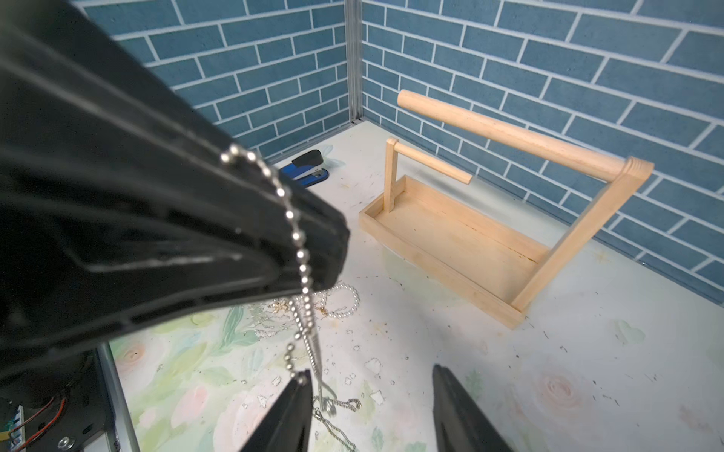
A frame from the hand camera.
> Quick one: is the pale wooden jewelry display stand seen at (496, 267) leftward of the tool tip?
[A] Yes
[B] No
B
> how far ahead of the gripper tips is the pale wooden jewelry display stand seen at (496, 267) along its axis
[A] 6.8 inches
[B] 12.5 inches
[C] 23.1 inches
B
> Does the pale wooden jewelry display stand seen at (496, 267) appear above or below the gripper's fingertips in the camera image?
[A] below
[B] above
B
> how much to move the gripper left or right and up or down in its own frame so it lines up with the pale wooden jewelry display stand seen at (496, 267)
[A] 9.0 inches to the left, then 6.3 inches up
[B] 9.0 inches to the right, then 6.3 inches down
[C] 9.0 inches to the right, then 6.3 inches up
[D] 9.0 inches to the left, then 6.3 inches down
B
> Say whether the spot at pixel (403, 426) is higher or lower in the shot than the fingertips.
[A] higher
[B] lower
B
